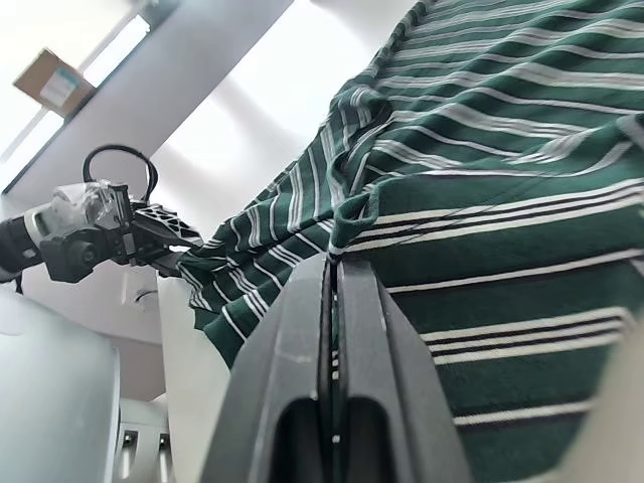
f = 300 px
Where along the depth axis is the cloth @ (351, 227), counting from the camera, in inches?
4.1

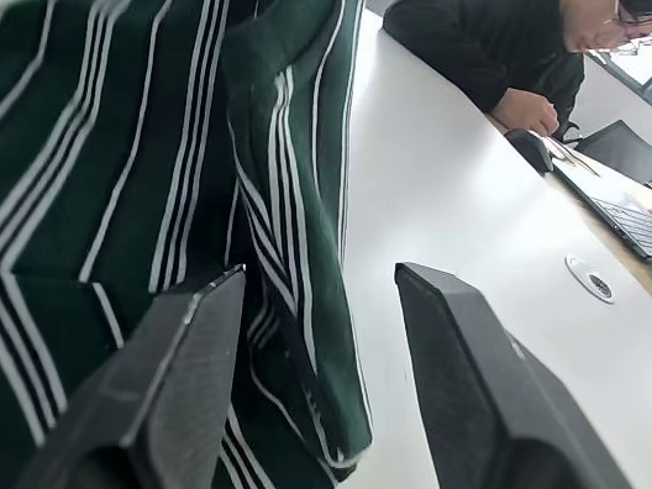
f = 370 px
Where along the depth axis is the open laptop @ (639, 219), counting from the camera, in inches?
29.2

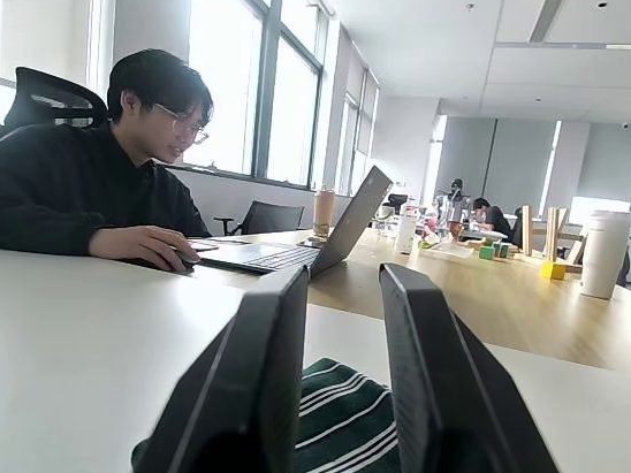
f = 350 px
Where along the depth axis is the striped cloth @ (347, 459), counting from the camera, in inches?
7.1

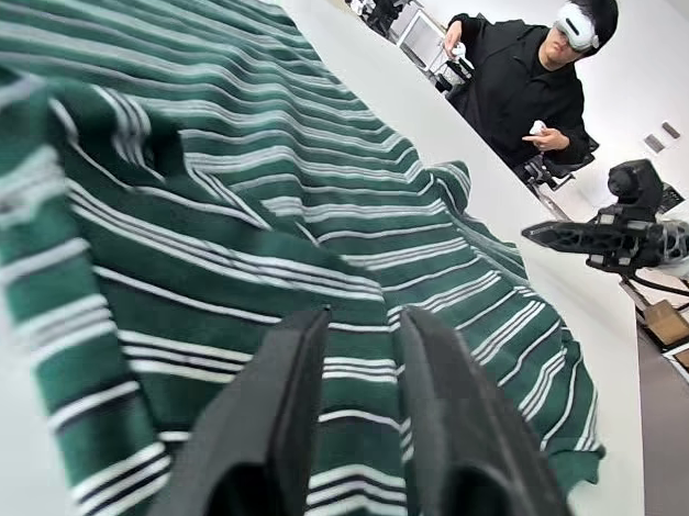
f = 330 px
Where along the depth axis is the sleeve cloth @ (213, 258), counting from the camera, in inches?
6.0

